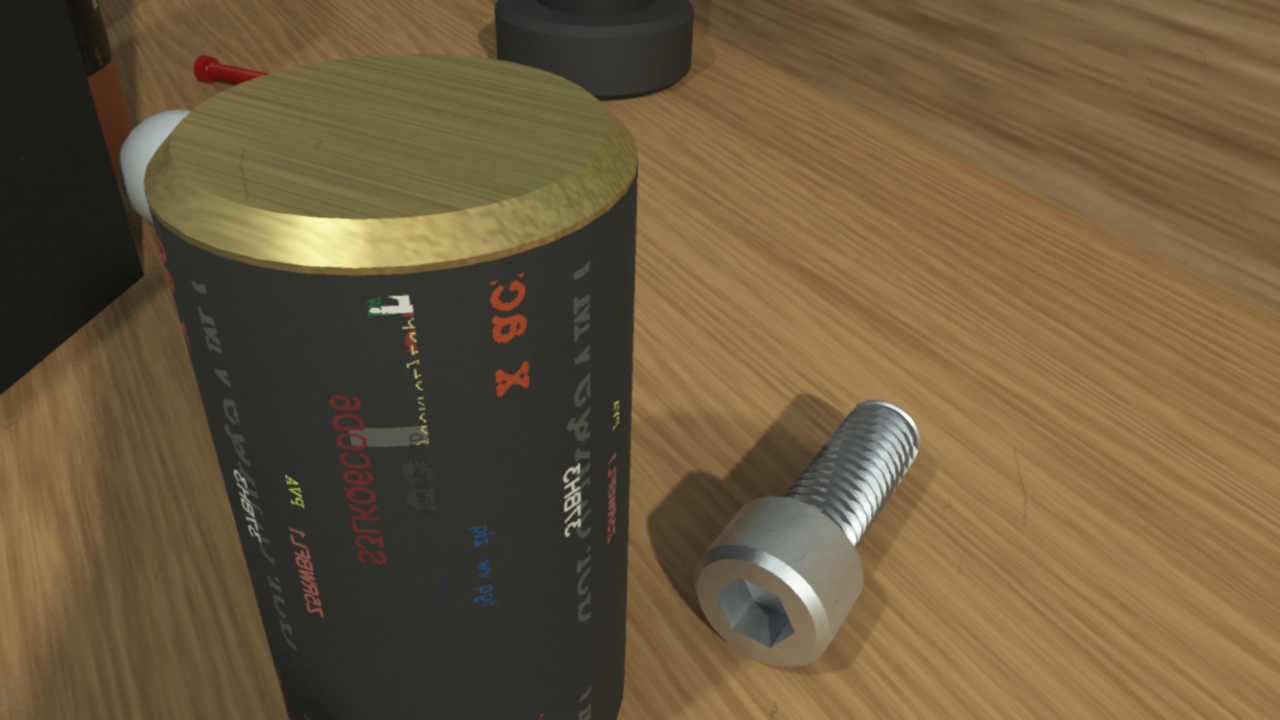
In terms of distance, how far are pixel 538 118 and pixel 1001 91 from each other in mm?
321

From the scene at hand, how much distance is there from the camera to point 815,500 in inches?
8.79

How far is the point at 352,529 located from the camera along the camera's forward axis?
0.455 feet

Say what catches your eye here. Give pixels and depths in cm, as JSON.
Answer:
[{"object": "bolt", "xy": [806, 543], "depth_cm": 20.5}]

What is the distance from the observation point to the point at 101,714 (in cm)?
20.3

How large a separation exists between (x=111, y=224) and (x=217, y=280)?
0.23 meters

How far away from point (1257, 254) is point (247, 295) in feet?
1.10

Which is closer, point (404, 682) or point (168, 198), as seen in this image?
point (168, 198)

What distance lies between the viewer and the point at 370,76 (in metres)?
0.15

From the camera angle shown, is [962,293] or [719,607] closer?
[719,607]

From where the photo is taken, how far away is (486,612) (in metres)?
0.15

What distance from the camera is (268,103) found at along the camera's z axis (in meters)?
0.14

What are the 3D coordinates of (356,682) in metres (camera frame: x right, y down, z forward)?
(-0.044, 0.050, 0.158)

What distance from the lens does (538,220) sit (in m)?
0.12

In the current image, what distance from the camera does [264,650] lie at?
21.7 cm

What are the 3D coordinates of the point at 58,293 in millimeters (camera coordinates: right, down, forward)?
(-172, -20, 304)

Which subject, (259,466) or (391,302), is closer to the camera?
(391,302)

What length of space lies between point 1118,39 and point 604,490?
0.30 metres
